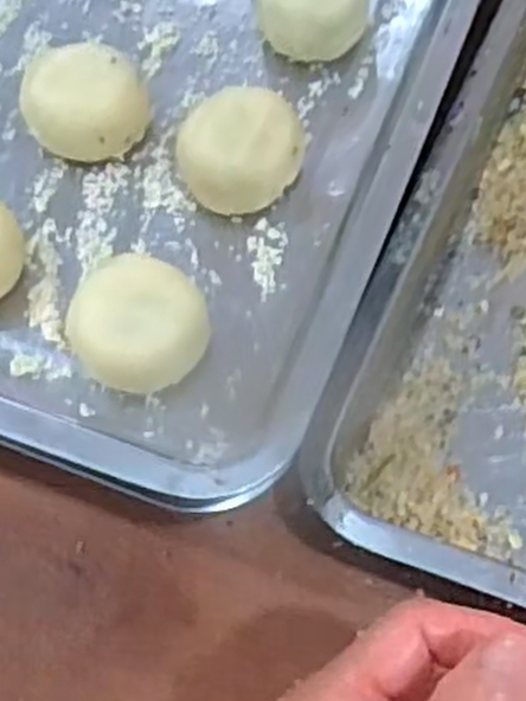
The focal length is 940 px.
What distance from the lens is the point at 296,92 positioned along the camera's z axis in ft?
1.449

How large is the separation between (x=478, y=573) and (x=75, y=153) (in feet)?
0.794

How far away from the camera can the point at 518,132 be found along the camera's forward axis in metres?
0.447

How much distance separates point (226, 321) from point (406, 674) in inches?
7.68

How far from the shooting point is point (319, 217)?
16.04 inches

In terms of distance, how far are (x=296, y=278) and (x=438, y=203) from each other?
0.068 meters

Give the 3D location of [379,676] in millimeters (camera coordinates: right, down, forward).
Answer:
(29, 81, 224)

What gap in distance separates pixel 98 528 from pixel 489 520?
16.1 centimetres

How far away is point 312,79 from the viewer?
1.463 ft

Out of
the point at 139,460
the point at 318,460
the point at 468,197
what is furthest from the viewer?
the point at 468,197

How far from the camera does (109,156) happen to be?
16.49 inches

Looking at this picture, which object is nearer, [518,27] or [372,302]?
[372,302]

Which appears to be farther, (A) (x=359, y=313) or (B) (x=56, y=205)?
(B) (x=56, y=205)

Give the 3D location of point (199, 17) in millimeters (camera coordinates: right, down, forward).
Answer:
(-29, -157, 464)

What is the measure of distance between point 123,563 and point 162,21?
0.839ft

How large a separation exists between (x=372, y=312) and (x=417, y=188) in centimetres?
6.0

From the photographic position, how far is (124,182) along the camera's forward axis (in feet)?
1.387

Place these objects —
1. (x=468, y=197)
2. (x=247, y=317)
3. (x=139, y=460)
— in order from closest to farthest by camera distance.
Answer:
(x=139, y=460), (x=247, y=317), (x=468, y=197)

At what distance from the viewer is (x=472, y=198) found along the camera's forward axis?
0.432 metres

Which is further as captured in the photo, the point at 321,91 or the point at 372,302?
the point at 321,91

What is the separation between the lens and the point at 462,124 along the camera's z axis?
16.28 inches

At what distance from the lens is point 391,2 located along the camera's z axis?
0.463 meters

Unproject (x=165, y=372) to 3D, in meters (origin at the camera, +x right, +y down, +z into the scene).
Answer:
(-0.036, 0.009, 0.355)
